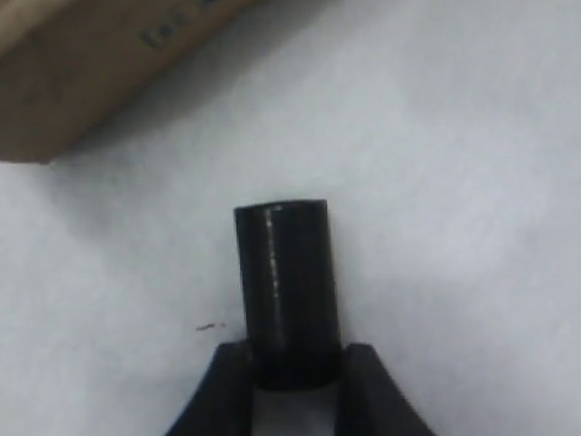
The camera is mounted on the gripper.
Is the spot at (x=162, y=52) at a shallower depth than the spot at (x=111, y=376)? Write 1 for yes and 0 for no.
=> 1
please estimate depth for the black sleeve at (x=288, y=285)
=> Around 11.0 cm
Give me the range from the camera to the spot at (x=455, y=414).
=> Around 13.1 cm
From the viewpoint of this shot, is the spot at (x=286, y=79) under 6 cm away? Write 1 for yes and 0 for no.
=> 0
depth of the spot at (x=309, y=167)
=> Around 12.8 cm
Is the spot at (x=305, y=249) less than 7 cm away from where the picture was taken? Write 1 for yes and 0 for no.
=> 0
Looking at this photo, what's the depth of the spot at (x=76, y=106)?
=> Around 10.1 cm
